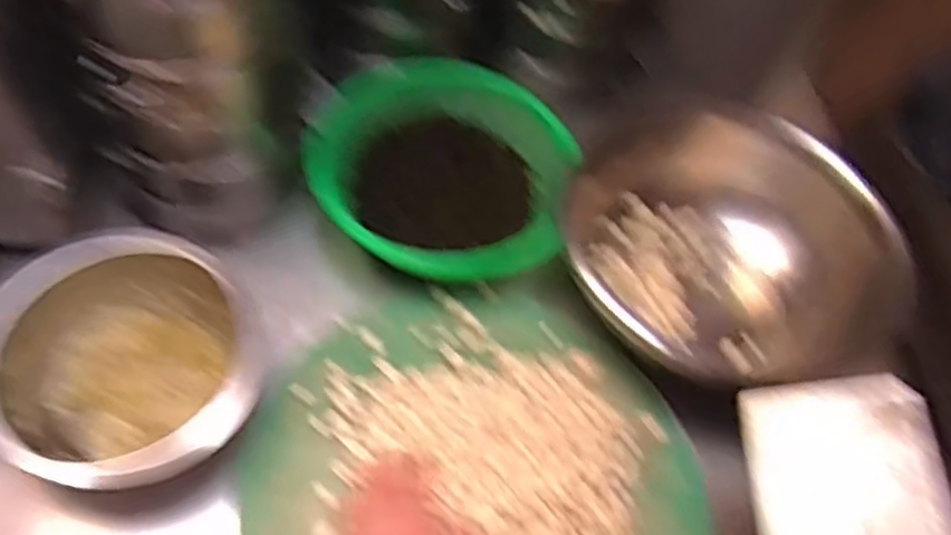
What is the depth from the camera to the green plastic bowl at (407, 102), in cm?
81.7
